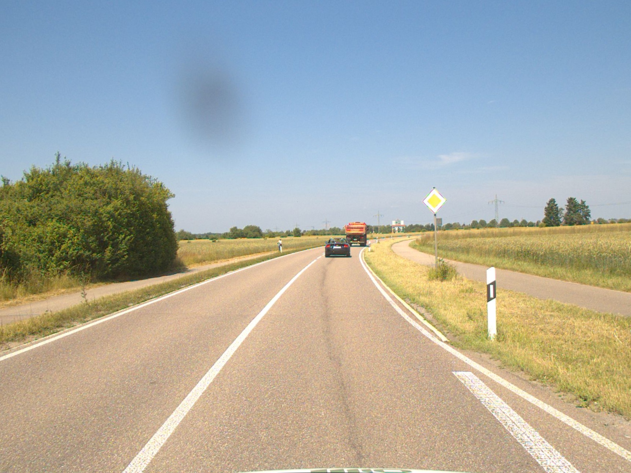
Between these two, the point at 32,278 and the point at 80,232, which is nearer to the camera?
the point at 32,278

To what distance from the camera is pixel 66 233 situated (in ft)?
95.7

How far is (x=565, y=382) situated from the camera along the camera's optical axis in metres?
6.63

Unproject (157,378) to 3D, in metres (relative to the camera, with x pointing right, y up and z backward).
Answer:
(-1.70, -1.46, -6.88)

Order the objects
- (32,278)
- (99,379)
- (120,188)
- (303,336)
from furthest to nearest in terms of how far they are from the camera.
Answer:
1. (120,188)
2. (32,278)
3. (303,336)
4. (99,379)

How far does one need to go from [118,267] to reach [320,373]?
26.0 meters

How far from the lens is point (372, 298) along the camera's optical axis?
15738 millimetres

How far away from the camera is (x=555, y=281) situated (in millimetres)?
20442

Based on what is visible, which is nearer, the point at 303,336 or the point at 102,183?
the point at 303,336

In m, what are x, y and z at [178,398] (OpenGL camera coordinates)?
(-1.30, -1.47, -6.08)

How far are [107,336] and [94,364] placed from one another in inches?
86.7

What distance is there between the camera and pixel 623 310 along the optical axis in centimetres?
1268

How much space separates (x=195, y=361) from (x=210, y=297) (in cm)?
845

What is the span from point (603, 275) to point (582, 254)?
13.1ft

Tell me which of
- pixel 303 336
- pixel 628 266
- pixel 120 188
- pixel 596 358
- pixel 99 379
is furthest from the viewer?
pixel 120 188

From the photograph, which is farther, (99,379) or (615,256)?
(615,256)

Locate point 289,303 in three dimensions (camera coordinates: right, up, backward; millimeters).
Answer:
(-602, -1470, -14646)

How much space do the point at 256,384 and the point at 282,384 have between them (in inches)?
11.6

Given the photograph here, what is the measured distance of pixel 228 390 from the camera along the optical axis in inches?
255

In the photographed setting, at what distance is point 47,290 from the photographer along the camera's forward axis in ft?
84.6

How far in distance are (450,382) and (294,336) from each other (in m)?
3.52

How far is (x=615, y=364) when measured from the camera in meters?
8.43

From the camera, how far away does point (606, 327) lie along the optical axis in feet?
34.3
